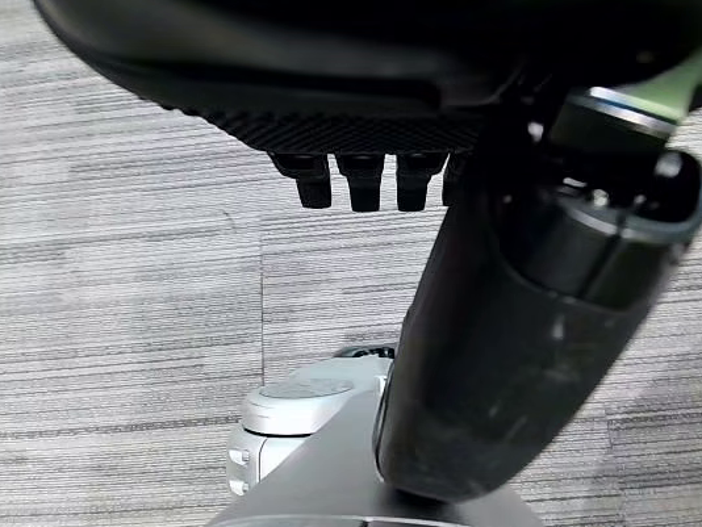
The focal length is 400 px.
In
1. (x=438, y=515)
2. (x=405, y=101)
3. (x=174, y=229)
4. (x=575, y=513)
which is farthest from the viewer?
(x=174, y=229)

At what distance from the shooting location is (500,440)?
64 millimetres

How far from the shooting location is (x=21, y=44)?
80.5 centimetres

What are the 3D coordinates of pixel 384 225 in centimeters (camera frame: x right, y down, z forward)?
(5.6, -6.0, 64.0)

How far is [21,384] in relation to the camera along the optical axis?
0.676m

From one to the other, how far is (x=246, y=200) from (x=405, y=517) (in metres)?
0.638

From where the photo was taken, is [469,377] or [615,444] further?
[615,444]

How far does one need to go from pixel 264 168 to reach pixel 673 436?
0.748 m

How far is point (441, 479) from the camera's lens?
0.077m

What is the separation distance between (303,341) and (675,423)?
560 millimetres

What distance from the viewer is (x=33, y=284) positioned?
2.300 ft

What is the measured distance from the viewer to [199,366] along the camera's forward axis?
2.098 feet

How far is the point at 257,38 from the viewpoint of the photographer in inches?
1.89

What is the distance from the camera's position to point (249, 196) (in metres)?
0.682

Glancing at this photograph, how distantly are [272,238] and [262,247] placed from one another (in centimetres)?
2.2

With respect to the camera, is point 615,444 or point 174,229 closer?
point 615,444

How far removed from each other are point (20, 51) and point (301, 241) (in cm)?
64.8

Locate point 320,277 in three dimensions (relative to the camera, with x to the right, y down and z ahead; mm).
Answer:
(-46, 24, 636)

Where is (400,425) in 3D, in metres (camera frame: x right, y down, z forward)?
(0.010, 0.031, 0.076)

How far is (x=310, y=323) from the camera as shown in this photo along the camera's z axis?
2.045ft

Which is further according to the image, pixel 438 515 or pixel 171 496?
pixel 171 496

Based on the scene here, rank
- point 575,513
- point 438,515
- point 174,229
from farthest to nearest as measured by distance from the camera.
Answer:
point 174,229 > point 575,513 > point 438,515

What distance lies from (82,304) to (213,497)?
0.363 m
